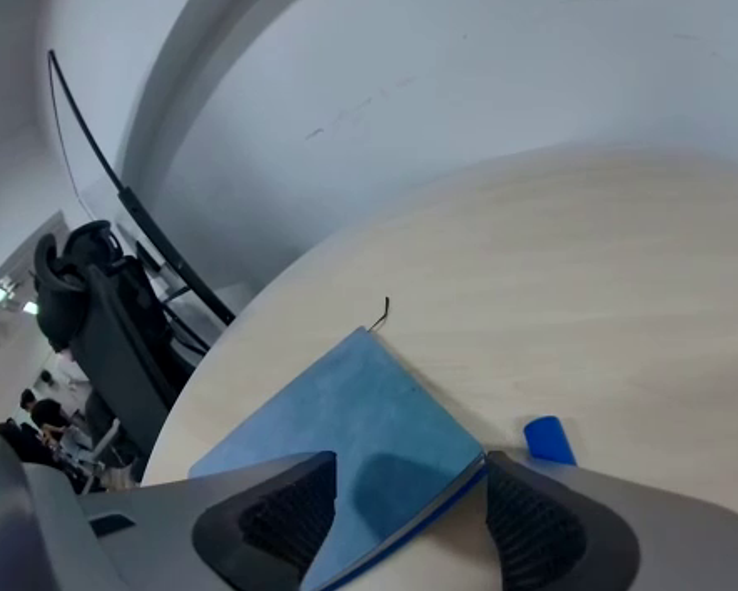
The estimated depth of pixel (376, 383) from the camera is 5.3 in.
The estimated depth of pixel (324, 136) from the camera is 27.6 in.
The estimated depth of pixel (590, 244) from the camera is 6.4 in.
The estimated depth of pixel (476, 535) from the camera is 2.7 in.
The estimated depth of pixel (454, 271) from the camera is 9.0 in.
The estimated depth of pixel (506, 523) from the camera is 2.2 in.
